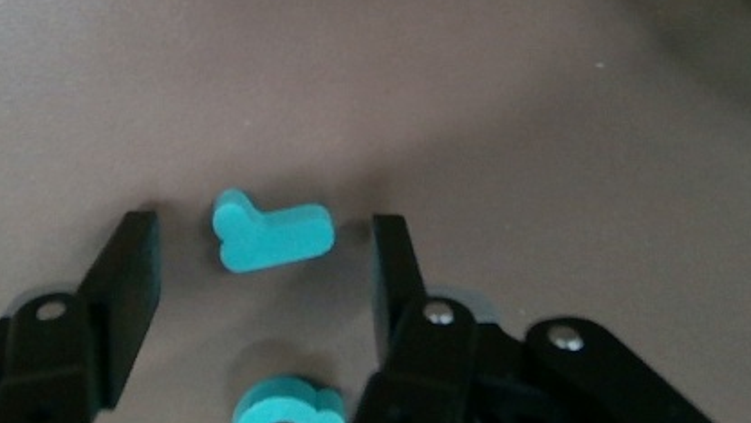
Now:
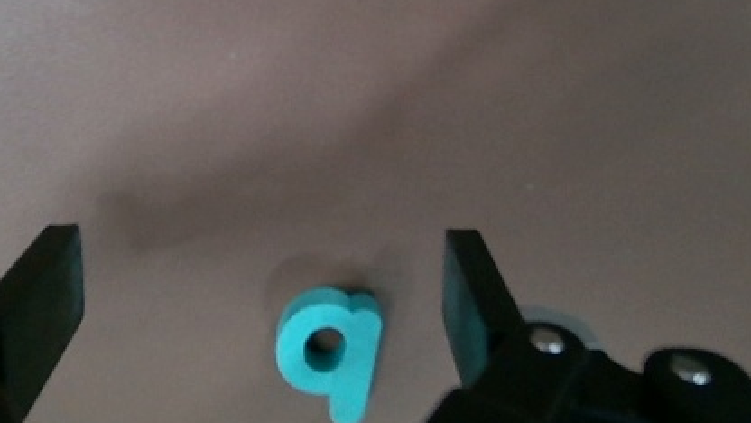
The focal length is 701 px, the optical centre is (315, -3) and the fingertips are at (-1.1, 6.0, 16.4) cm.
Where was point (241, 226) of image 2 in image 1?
[218, 297]
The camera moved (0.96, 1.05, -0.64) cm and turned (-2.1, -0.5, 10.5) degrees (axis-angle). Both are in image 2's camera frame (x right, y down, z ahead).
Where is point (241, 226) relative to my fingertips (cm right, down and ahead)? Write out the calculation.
Match in image 1: (218, 297)
Lens distortion: small
Without the rotation = (218, 297) rotated by (2.1, 0.5, -10.5) degrees = (279, 279)
Disparity in y = 279 - 226 = 53 px
Pixels from centre = 279 - (-3) = 282 px
Depth = (focal length · move down - pixels from centre · move ahead) / disparity = (701 · 1.05 - 282 · (-0.64)) / 53 = (736.05 - (-180.48)) / 53 = 916.53 / 53 = 17.3 cm
Right of the camera = (x - centre x) · depth / focal length = (241 - 315) · 17.3 / 701 = -1.8 cm
Down from the camera = (y - centre y) · depth / focal length = (226 - (-3)) · 17.3 / 701 = 5.7 cm
Offset = (right, down, depth) - fingertips = (-1.8, 5.7, 17.3) - (-1.1, 6.0, 16.4) = (-0.7, -0.3, 0.9) cm
If I closed now, would that point be between the fingertips? maybe
